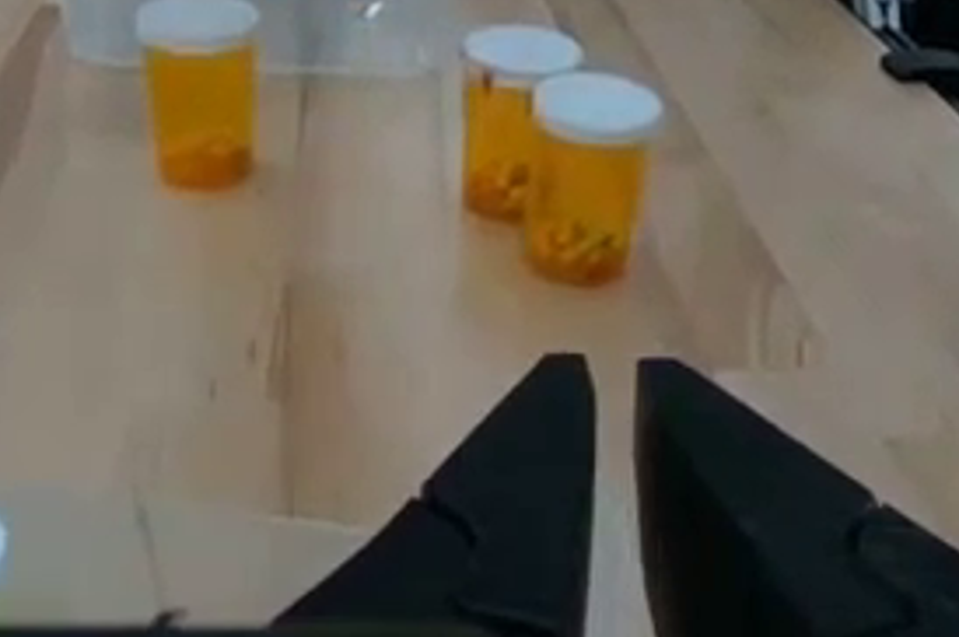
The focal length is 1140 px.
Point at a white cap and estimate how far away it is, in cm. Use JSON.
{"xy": [593, 106], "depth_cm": 39.6}
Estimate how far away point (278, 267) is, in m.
0.414
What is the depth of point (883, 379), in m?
0.388
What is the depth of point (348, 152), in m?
0.495
